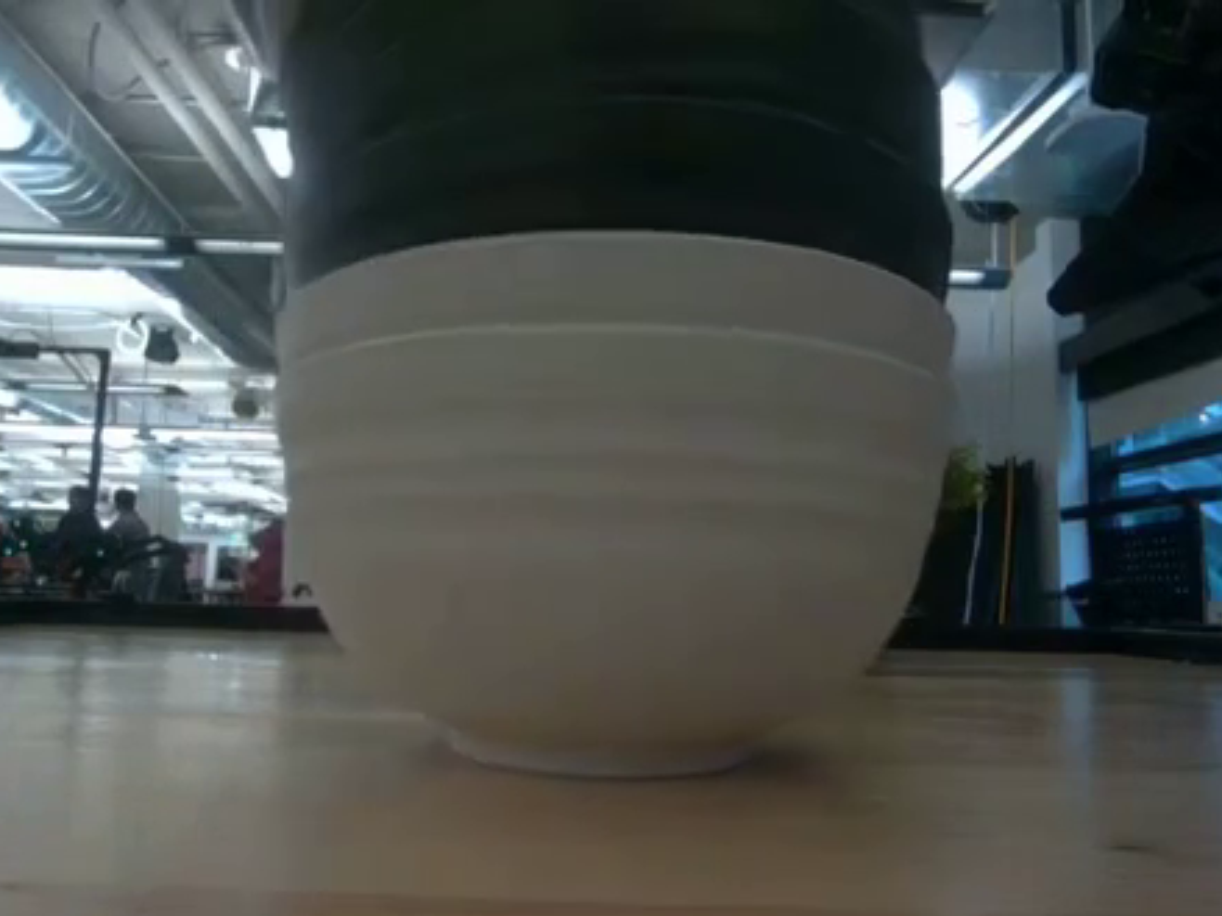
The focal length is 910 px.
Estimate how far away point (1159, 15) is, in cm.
36.9
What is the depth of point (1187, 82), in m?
0.386
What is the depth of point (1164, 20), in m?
0.370
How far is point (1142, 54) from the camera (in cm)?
38.5
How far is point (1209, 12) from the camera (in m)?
0.307
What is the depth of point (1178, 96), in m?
0.396
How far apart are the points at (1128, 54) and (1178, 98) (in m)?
0.032
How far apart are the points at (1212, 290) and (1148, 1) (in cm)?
15.3
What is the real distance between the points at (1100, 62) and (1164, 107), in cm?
3.6
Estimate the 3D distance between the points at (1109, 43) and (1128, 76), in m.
0.026
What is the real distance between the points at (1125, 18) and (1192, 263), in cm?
10.8
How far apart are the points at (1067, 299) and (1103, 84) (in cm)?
11.3
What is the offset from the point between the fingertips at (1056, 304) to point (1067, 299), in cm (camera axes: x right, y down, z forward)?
0.0, -0.1, -0.8
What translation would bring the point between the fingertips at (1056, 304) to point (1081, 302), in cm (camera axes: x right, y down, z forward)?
0.5, 0.1, -1.0
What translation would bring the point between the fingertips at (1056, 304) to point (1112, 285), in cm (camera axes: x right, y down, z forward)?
1.3, -0.4, -1.8
